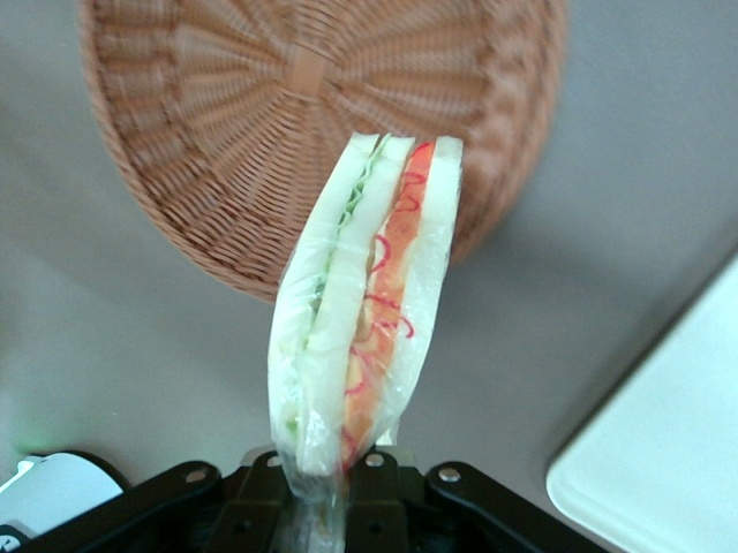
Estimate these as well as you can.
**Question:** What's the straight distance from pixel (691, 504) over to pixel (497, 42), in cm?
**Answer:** roughly 34 cm

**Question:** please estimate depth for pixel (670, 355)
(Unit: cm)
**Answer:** roughly 29 cm

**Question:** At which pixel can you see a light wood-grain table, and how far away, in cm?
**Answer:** There isn't a light wood-grain table in this view.

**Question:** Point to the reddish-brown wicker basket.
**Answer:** (232, 128)

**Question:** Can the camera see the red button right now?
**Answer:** no

